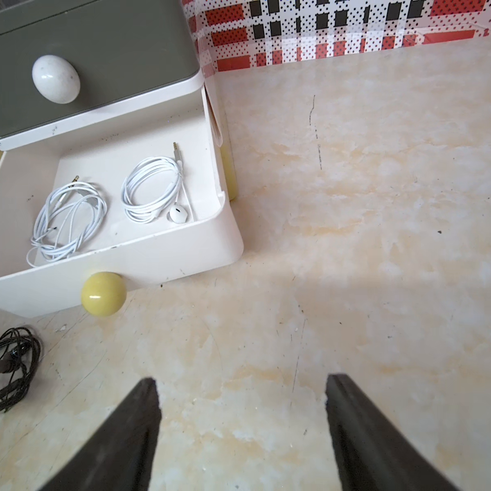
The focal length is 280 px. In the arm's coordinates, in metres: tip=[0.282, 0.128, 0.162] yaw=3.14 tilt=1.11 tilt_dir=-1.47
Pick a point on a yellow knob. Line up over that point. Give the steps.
Yellow knob: at (103, 294)
Going straight down, the gripper lands at: (282, 432)
Gap right in the picture: about -0.103 m
Gap up in the picture: about 0.066 m
Picture right, in the arm's axes = (cos(yaw), sin(yaw)) = (cos(3.14), sin(3.14)) = (-1.000, 0.002)
Picture up, in the arm's axes = (-sin(yaw), cos(yaw)) = (-0.002, -1.000)
Move = gap right * picture right + gap up * picture up = -0.103 * (-1.000, 0.002) + 0.066 * (-0.002, -1.000) = (0.103, -0.066) m
Goal = tip + move = (0.282, 0.128) + (0.103, -0.066) = (0.385, 0.062) m
Distance to move = sqrt(0.103^2 + (-0.066)^2) = 0.122 m
Lined up before the move (within 0.02 m)? 0.122 >= 0.02, so no
